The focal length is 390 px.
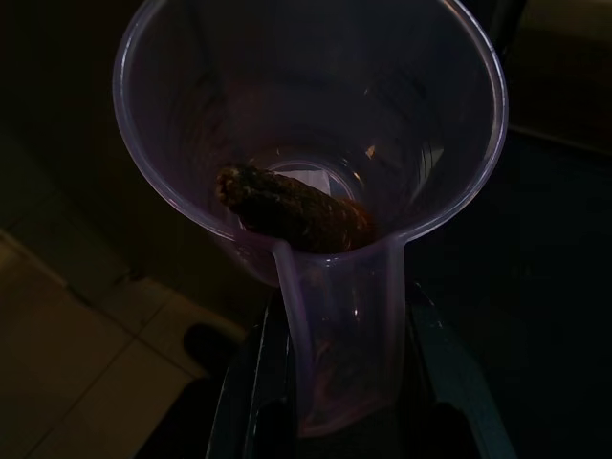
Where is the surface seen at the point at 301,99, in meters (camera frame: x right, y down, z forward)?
(-0.003, -0.046, 0.140)

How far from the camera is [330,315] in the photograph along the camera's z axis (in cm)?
7.6

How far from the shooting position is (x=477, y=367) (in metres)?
0.070

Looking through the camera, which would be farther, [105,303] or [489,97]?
[105,303]

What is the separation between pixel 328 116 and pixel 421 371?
0.101 m

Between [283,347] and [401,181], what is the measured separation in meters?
0.082

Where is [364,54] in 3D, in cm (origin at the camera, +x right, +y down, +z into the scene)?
(1.7, -5.4, 11.9)

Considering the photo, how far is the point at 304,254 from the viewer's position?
73mm

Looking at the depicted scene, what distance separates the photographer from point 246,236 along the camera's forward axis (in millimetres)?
72

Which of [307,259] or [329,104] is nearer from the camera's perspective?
[307,259]

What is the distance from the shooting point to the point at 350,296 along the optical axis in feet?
0.248

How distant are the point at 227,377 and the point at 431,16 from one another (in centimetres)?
9.5

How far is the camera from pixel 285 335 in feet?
0.240

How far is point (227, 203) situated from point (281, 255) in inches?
0.62

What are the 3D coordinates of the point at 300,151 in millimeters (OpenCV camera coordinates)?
(-3, -31, 156)

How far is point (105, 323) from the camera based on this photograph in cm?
85.6

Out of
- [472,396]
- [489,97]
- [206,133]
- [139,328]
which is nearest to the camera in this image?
[472,396]

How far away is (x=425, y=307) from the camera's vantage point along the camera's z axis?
7.6 cm

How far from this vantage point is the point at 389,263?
74 millimetres

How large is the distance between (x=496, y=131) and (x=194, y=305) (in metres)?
0.831

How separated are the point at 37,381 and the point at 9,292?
294mm

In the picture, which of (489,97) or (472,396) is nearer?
(472,396)

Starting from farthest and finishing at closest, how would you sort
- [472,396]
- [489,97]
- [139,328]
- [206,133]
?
[139,328] > [206,133] > [489,97] > [472,396]
